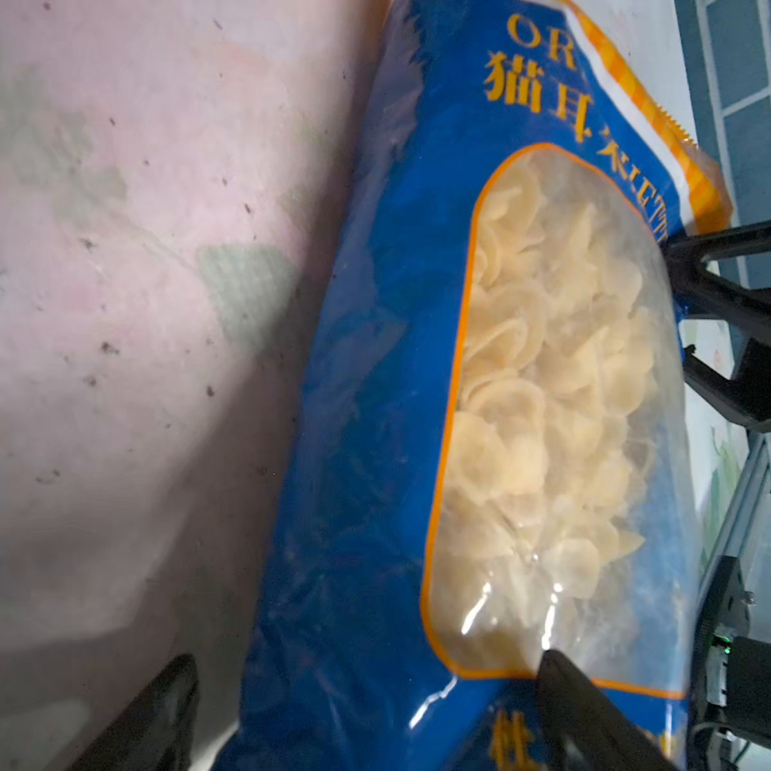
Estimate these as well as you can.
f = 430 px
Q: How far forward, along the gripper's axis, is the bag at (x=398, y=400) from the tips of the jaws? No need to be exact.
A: 2 cm
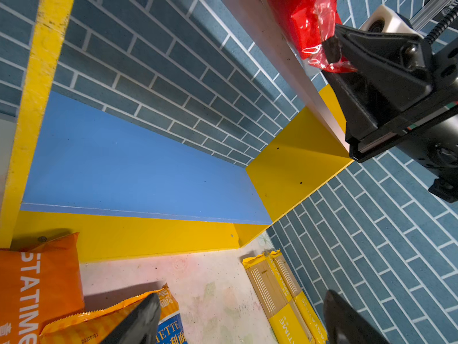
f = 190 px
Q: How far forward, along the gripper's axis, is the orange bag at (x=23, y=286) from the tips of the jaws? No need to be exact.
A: 9 cm
